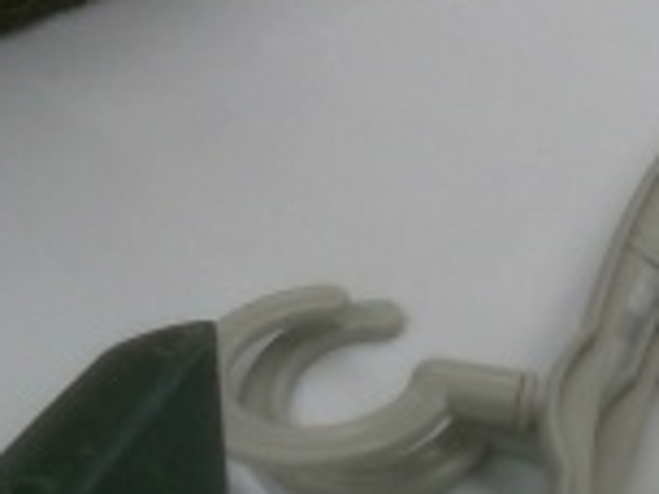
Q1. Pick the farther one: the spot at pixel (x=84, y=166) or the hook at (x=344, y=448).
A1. The spot at pixel (x=84, y=166).

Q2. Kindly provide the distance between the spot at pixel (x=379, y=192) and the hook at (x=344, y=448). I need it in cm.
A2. 11.0 centimetres.

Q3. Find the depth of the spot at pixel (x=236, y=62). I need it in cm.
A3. 35.3 centimetres.

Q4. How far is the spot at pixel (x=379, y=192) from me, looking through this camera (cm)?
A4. 29.4 centimetres.

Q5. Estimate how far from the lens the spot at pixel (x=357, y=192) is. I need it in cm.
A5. 29.5 centimetres.

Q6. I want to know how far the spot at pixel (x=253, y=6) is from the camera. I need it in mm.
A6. 382 millimetres.

